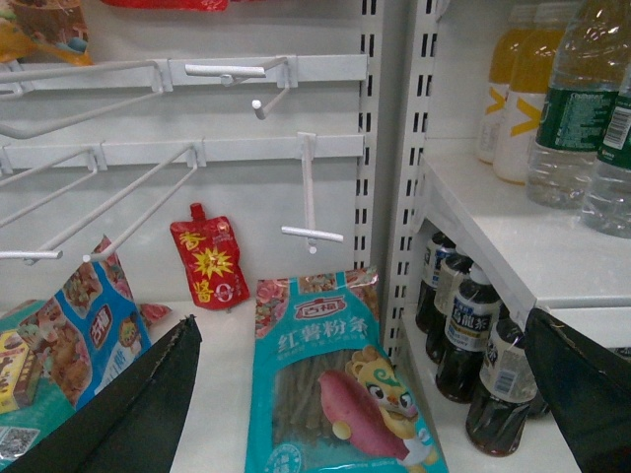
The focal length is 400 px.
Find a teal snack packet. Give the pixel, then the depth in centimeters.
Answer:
(335, 395), 43.7 centimeters

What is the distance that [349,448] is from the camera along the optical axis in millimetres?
389

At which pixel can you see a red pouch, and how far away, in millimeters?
(209, 264), 615 millimeters

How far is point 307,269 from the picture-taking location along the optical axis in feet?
2.177

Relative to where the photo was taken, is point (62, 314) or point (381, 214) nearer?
point (62, 314)

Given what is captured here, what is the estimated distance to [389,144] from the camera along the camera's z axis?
0.597 m

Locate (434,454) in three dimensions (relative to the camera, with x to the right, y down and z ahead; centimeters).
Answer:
(10.8, 21.0, 39.4)

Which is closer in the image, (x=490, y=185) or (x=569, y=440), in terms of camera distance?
(x=569, y=440)

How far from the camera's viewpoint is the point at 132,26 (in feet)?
1.501

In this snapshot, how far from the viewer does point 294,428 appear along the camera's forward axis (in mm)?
420

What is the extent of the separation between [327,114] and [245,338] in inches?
13.51

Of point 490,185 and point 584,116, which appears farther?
point 490,185

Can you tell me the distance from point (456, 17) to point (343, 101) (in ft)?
0.565

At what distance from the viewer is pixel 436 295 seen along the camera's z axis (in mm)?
579

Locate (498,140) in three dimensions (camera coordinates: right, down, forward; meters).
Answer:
(0.204, -0.125, 0.470)

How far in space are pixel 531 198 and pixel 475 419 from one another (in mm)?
271

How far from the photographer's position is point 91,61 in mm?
454

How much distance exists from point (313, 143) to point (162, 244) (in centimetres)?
28.7

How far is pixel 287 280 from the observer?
0.659 m
